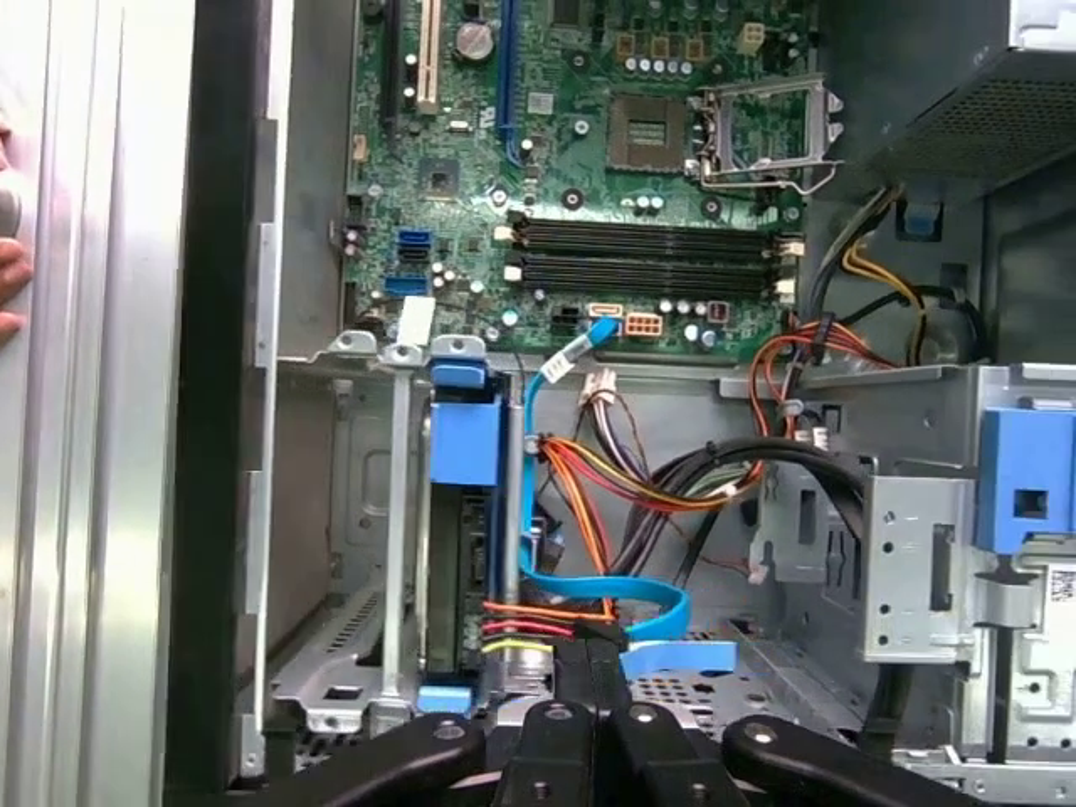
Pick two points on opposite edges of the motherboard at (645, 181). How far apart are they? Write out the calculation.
Physical size ≈ 24.6 cm
Opposite edges: (348, 181), (809, 181)
Apparent size = 809 − 348 = 461 px
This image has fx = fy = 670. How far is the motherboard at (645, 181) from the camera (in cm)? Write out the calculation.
Distance = focal length × physical size ÷ apparent size = 670 × 24.6 ÷ 461 = 35.8 cm
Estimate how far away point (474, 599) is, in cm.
21.6
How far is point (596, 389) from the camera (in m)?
0.358
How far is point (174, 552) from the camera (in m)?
0.200
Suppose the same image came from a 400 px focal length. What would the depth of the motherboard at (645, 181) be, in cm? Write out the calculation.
Distance = focal length × physical size ÷ apparent size = 400 × 24.6 ÷ 461 = 21.3 cm
